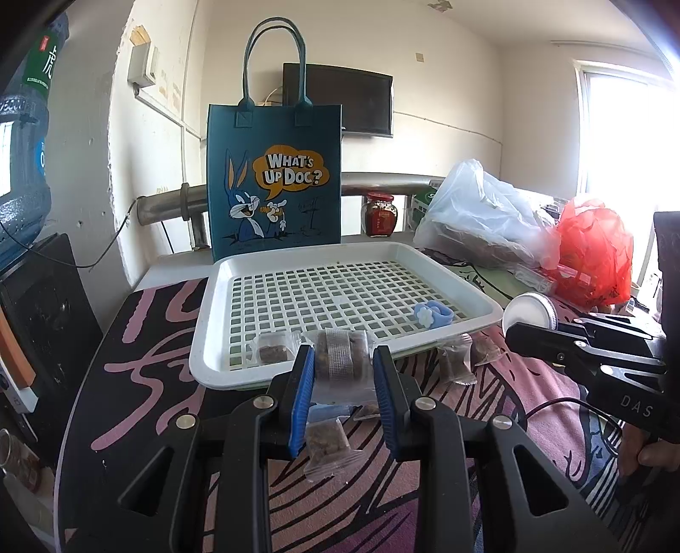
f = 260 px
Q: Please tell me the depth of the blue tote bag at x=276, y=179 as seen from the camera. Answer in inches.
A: 17.5 inches
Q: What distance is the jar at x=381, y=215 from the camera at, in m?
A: 0.580 meters
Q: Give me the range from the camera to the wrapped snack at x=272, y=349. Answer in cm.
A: 20.4 centimeters
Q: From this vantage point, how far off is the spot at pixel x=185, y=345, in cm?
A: 23.8 centimeters
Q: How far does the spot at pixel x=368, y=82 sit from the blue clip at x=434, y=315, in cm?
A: 170.0 centimeters
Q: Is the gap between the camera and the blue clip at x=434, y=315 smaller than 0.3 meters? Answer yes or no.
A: yes
